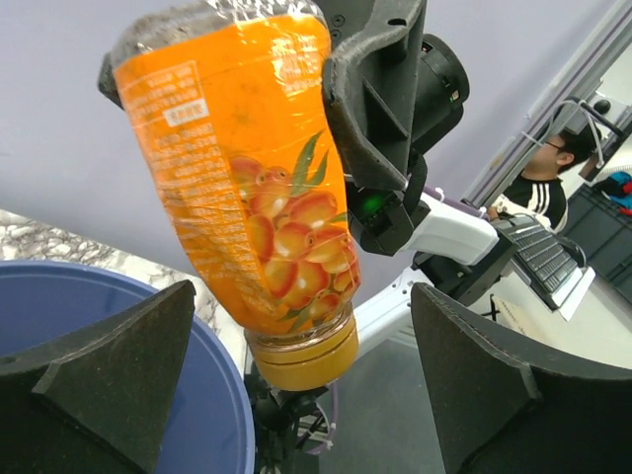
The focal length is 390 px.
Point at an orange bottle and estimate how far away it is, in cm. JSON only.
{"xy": [218, 81], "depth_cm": 8.5}
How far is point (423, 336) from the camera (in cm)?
13.0
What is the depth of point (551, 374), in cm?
6.1
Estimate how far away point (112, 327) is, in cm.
9.8
